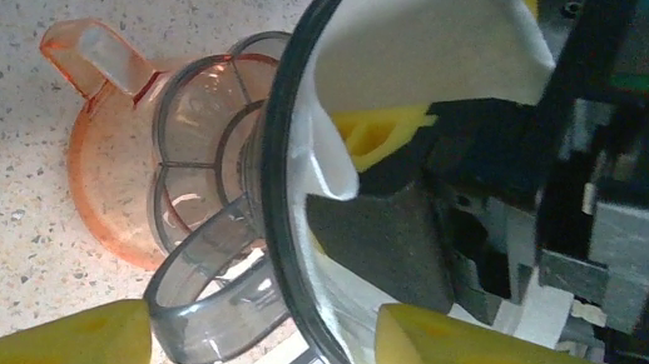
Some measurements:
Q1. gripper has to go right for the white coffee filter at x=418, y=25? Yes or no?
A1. yes

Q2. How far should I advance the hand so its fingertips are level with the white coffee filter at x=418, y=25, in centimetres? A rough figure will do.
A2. about 5 centimetres

